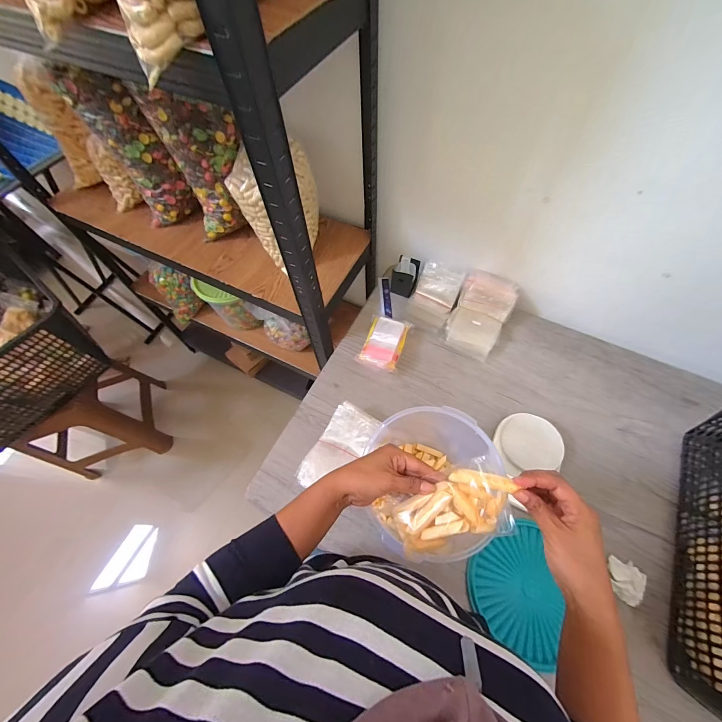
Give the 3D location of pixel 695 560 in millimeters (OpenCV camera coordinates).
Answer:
(523, 312, 508)

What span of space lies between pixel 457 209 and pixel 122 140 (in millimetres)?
737

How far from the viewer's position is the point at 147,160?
72.8 centimetres

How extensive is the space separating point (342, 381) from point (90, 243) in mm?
1023

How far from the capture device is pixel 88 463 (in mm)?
1303

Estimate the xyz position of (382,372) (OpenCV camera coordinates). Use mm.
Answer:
(51, 27, 756)

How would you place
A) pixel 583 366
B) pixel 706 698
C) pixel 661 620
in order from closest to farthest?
pixel 706 698 < pixel 661 620 < pixel 583 366

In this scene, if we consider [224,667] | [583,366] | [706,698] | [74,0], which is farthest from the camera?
[583,366]

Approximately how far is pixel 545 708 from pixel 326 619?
0.164 m

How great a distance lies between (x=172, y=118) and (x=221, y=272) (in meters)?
0.302

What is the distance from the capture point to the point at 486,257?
0.778m

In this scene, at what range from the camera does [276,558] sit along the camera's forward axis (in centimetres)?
35.9

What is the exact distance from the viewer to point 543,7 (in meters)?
0.439

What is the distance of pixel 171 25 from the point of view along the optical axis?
0.314m

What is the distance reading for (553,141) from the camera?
526mm

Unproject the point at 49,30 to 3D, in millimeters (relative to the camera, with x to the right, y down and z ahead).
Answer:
(-343, -364, 358)

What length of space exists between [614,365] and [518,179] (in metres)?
0.465

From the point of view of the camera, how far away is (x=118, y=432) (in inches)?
49.98

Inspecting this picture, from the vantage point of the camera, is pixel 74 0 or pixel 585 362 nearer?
pixel 74 0

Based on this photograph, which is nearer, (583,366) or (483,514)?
(483,514)

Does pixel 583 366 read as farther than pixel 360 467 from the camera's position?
Yes

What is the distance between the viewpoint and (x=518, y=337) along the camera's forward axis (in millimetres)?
778

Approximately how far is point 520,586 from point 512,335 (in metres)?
0.511
